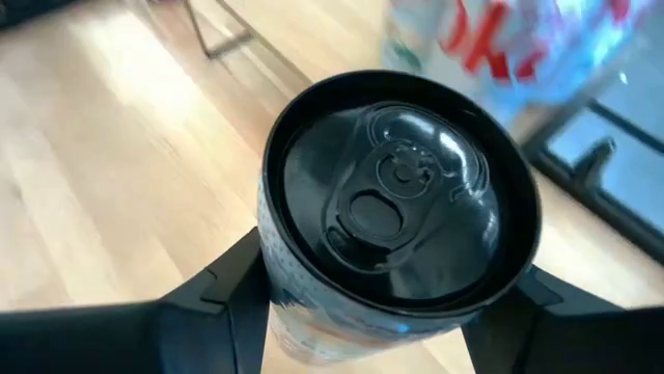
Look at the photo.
Please report the distance between the lens and the point at (153, 196). Roughly is fine. Answer: 38cm
So how far away from us is the point at (500, 232) in this picture? Roughly is fine. Answer: 7cm
the camera and the point at (516, 60) less than 10cm apart? Answer: Nope
